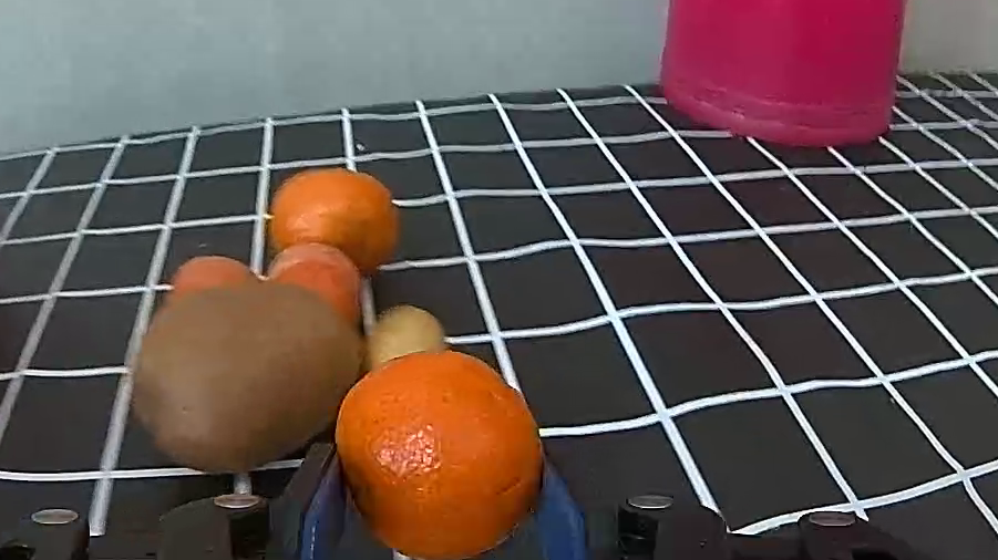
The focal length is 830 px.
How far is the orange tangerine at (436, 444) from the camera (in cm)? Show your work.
Actual size ≈ 3.6 cm
Opposite edges: (394, 360), (488, 548)
Apparent size = sqrt((488 - 394)^2 + (548 - 360)^2) = 210 px
Depth = focal length * actual size / apparent size = 830 * 3.6 / 210 = 14.2 cm
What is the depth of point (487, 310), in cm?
27.6
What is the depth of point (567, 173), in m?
0.36
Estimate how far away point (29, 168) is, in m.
0.39
